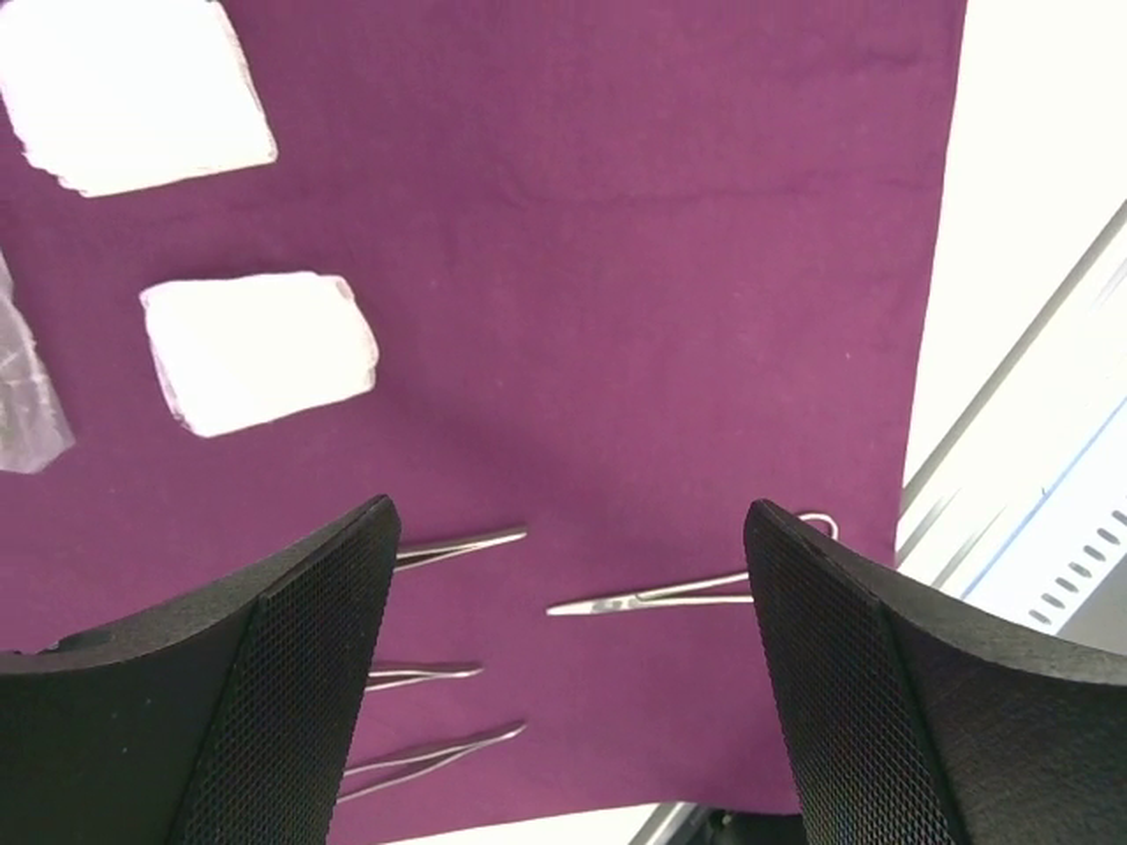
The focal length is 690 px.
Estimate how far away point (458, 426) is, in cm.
27.9
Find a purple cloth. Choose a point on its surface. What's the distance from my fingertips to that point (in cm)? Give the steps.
Where the fingertips would meet: pixel (570, 522), depth ~ 14.9 cm
Purple cloth: pixel (627, 229), depth ~ 26.4 cm
Ahead = object depth - fingertip depth = 26.4 - 14.9 = 11.5 cm
Right of the fingertips ~ 2.1 cm
Down from the fingertips ~ -9.6 cm
Total distance = sqrt(ahead**2 + right**2 + down**2) = sqrt(11.5**2 + 2.1**2 + (-9.6)**2) = 15.1 cm
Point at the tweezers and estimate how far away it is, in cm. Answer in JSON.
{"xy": [419, 761], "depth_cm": 33.1}
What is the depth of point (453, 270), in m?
0.259
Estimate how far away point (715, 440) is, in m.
0.300
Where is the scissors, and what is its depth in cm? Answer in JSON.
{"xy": [662, 597], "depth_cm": 32.2}
